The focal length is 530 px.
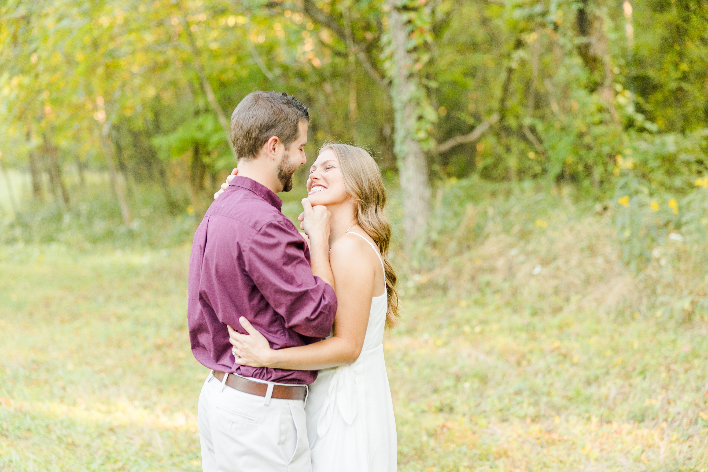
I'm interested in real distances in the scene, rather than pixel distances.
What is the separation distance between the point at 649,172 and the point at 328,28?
17.6 ft

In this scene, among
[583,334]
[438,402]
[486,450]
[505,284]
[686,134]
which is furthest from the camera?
[686,134]

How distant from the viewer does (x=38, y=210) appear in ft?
53.0

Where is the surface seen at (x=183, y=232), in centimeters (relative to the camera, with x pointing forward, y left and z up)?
(1249, 399, 9)

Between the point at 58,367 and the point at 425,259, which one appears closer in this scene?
the point at 58,367

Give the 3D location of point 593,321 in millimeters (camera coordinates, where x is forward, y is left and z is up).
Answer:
(5371, -2414, -864)

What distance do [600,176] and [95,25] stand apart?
7.52m

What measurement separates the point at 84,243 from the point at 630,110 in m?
11.9

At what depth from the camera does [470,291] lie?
681 centimetres

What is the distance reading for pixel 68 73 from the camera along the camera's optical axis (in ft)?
28.0

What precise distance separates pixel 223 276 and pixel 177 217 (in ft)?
41.3

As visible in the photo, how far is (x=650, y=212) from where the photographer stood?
5.81 meters

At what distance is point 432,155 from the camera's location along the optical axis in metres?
8.02

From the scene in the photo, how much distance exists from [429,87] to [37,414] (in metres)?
6.09

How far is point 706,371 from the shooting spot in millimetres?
4168

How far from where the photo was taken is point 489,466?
3.45 meters

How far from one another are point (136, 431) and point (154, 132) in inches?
582

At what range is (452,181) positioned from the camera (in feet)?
29.0

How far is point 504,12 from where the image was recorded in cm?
1012

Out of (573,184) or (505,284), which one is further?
(573,184)

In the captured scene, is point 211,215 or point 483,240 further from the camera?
point 483,240

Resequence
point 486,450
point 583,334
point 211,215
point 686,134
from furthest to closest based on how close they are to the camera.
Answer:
point 686,134 → point 583,334 → point 486,450 → point 211,215

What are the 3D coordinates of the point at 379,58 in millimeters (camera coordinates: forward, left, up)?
(8891, -420, 2960)
